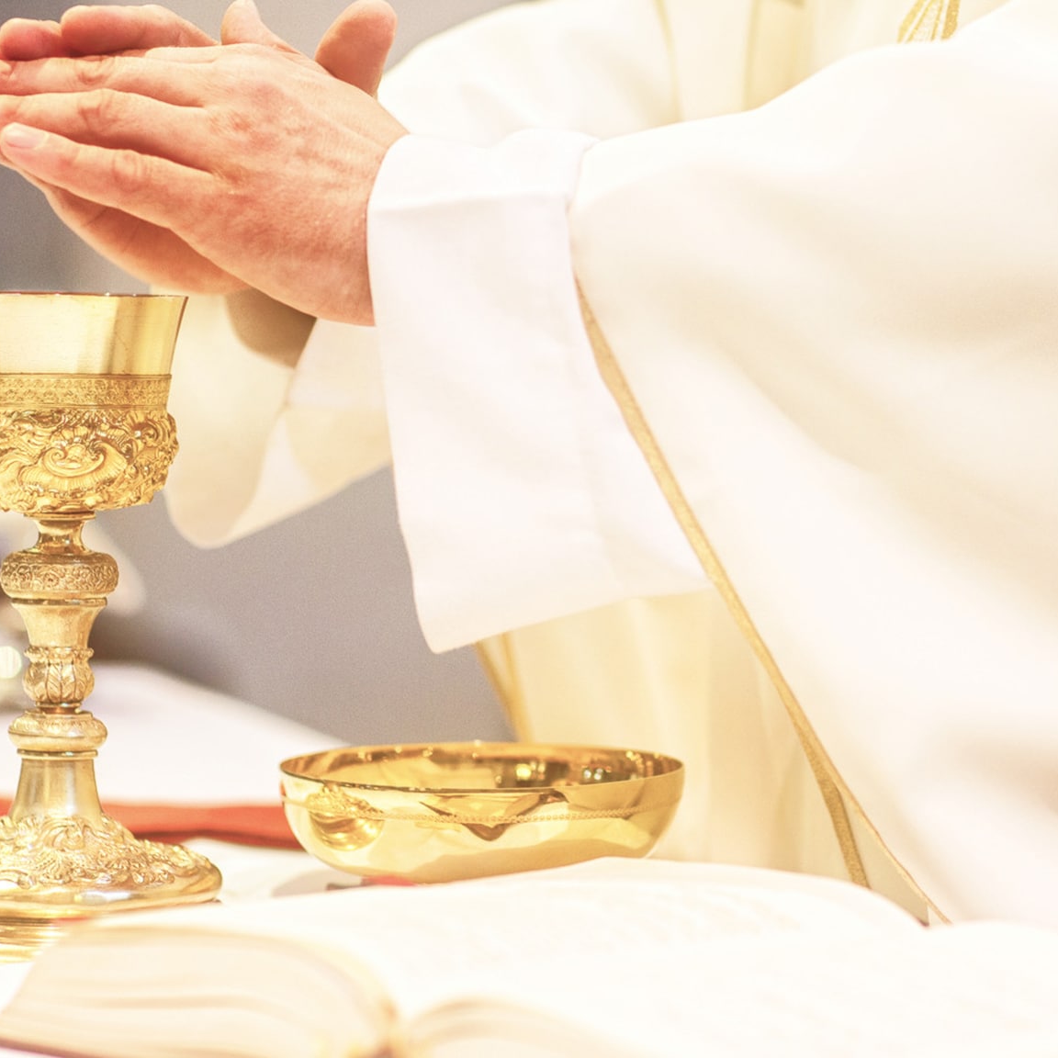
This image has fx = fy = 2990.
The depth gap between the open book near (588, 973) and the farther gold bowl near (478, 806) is 22.1 centimeters.
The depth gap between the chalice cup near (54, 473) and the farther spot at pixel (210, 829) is 22.7 centimeters.
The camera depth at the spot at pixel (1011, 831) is 105.7 centimeters.
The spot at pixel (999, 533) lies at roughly 108.8 centimeters from the camera.
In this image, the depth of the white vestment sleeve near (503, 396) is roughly 113.4 centimeters.
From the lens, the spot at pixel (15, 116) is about 116.0 centimeters away.
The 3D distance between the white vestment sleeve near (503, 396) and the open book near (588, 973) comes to 32.8 centimeters.
